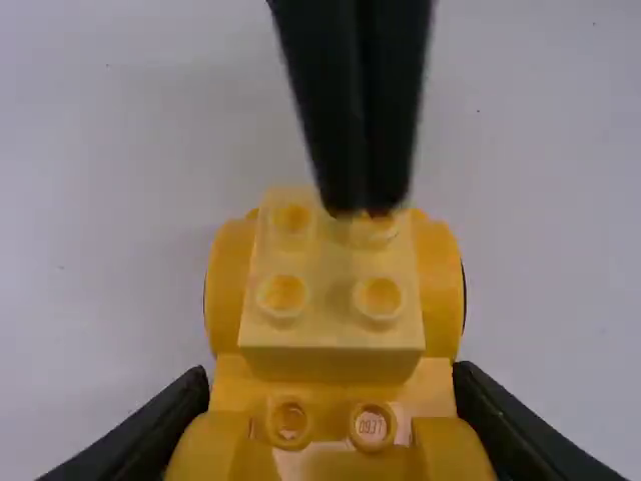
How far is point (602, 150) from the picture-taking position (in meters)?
0.146

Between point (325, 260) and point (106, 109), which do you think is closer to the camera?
point (325, 260)

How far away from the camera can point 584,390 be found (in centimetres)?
10.3

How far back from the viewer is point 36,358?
4.24 inches

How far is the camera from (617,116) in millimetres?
155

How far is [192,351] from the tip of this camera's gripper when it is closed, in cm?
4.1

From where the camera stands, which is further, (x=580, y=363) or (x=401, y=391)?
(x=580, y=363)

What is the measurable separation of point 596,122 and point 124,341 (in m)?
0.186

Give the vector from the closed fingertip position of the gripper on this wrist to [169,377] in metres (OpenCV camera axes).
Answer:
(-0.044, 0.002, 0.011)

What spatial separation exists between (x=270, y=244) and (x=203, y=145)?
0.282ft

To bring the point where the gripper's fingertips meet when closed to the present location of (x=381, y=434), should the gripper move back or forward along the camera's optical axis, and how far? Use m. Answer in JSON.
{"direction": "back", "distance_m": 0.018}

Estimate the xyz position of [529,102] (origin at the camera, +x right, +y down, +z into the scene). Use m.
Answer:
(0.082, -0.058, 0.160)

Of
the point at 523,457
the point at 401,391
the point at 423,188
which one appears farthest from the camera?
the point at 423,188

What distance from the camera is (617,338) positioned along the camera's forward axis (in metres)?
0.110

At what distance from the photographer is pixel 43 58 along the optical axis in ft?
0.582

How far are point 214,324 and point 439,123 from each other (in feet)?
0.380

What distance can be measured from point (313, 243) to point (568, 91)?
148 millimetres

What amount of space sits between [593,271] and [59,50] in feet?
0.778

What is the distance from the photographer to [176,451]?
6.8 cm

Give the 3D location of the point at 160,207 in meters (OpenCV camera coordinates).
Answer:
(-0.058, -0.012, 0.134)

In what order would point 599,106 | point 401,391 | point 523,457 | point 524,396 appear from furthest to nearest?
point 599,106 → point 524,396 → point 401,391 → point 523,457

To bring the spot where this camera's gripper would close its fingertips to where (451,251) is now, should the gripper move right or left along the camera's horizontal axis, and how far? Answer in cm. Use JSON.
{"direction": "right", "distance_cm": 2.7}

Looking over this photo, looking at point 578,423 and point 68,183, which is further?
point 68,183

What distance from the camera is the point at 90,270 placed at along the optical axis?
12.2cm

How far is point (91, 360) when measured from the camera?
0.353 feet

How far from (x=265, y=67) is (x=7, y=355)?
14.1 centimetres

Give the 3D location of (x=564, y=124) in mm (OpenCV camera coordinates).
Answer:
(93, -47, 153)
